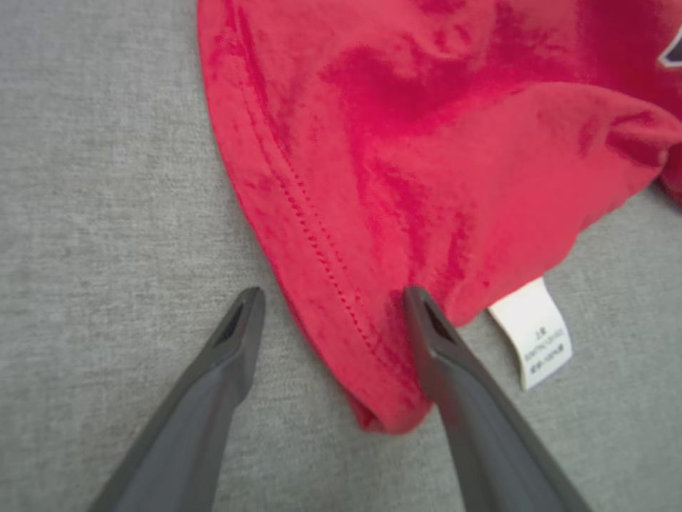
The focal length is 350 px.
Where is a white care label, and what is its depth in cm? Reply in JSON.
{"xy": [533, 331], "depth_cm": 11.4}
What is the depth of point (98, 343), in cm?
7.9
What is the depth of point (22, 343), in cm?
7.5
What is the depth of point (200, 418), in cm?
6.4
